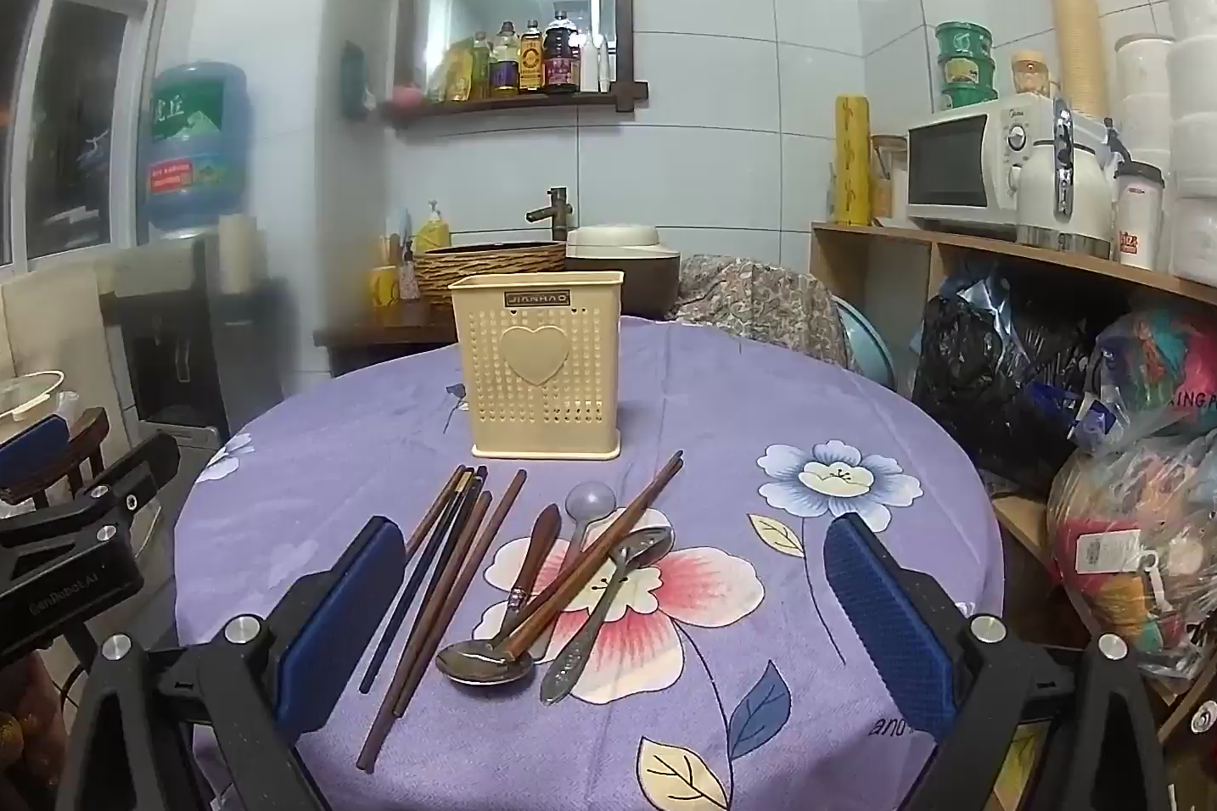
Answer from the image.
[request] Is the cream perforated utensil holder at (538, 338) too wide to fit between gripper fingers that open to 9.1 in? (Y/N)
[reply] N.
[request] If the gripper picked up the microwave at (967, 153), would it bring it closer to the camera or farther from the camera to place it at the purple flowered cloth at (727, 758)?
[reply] Closer.
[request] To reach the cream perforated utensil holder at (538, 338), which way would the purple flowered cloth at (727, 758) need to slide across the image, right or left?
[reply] Left.
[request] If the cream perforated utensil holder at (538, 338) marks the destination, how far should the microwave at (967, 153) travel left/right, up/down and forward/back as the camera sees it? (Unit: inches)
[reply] Left 29.9 in, down 15.8 in, back 14.7 in.
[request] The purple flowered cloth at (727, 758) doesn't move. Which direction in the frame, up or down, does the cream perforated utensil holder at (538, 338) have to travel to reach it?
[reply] Down.
